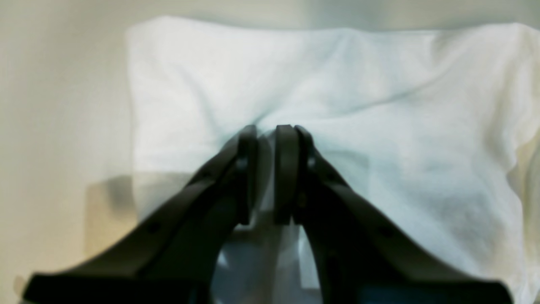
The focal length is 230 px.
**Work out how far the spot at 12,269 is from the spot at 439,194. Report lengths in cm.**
Around 25.2 cm, point to point.

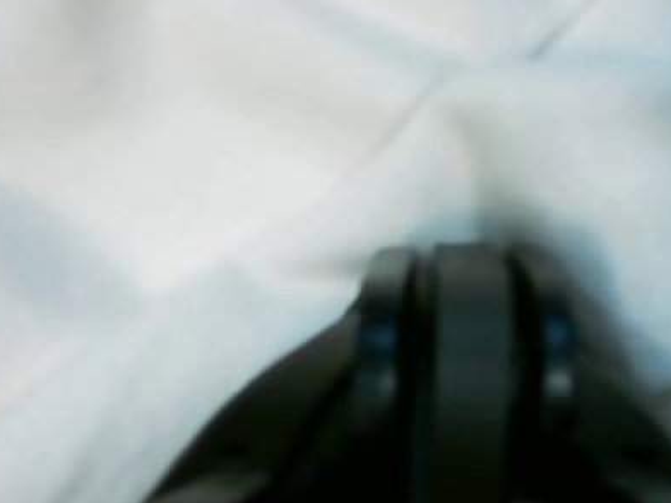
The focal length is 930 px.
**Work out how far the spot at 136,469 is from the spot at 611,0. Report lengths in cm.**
Around 9.2 cm, point to point.

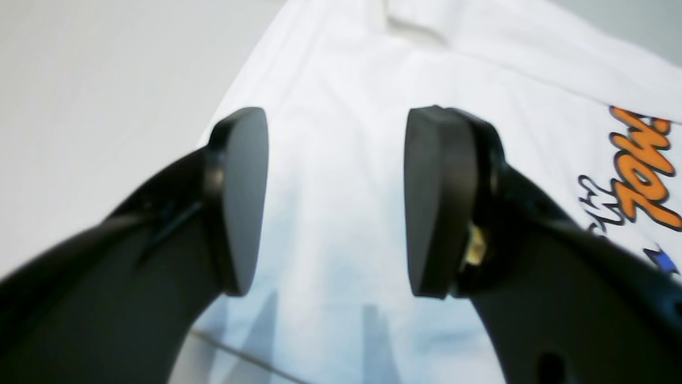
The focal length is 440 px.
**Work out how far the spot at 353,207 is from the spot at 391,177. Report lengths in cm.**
Around 2.6 cm, point to point.

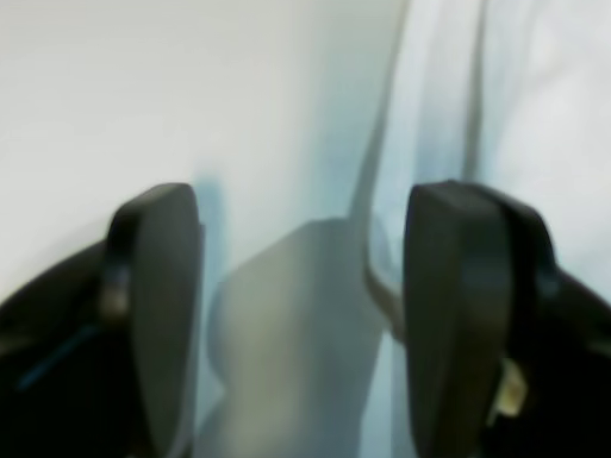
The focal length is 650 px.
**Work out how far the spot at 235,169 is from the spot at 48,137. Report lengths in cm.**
Around 3.6 cm, point to point.

